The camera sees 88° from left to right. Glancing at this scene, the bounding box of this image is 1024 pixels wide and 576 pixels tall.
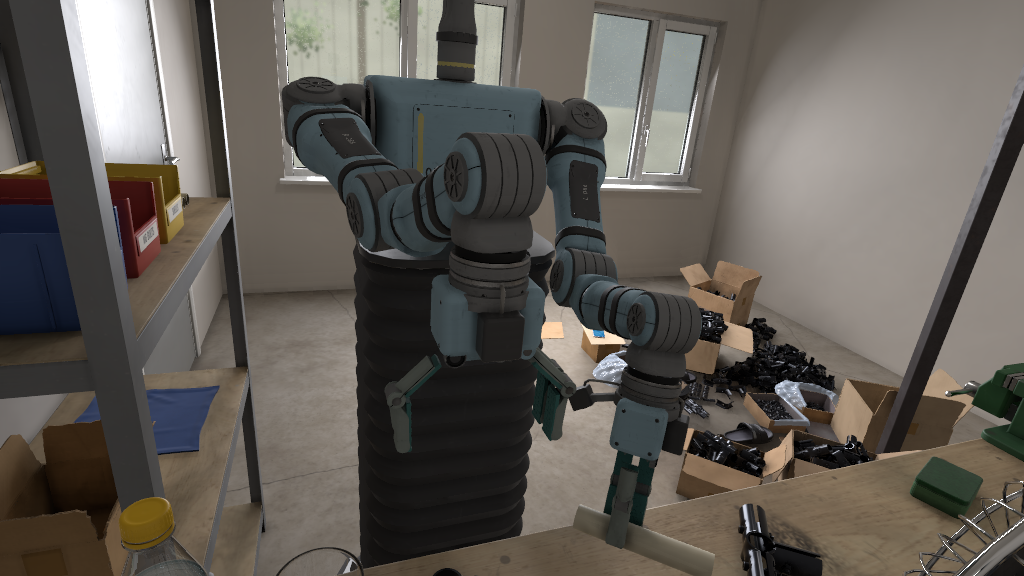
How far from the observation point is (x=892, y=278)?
3231 millimetres

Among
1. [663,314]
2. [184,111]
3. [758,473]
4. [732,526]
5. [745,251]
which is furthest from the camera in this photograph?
[745,251]

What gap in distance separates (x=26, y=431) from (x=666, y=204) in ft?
13.644

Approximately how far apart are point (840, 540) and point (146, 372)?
2214 millimetres

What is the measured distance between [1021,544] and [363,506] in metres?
1.071

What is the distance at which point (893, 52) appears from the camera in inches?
124.75

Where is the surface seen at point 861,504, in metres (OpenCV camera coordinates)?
(0.504, 0.312, 0.764)

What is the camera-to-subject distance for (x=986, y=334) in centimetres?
278.3

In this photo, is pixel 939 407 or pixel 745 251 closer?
pixel 939 407

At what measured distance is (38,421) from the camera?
1.230m

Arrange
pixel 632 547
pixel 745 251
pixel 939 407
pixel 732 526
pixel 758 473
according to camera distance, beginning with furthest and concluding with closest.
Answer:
pixel 745 251, pixel 939 407, pixel 758 473, pixel 732 526, pixel 632 547

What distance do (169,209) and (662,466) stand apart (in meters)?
1.981

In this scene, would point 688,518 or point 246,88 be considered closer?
point 688,518

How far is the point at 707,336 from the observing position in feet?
9.836

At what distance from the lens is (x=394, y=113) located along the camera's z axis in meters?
0.776

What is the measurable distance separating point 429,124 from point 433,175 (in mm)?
388

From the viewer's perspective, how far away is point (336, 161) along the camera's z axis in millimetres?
642

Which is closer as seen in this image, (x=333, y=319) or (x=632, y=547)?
(x=632, y=547)

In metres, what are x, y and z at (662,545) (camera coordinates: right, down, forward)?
(0.162, 0.277, 0.570)

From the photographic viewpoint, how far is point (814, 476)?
0.815 m

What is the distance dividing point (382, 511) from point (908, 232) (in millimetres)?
3454

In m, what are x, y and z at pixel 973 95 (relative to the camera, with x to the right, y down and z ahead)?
(2.430, -1.014, 2.793)

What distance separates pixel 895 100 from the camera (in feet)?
10.398
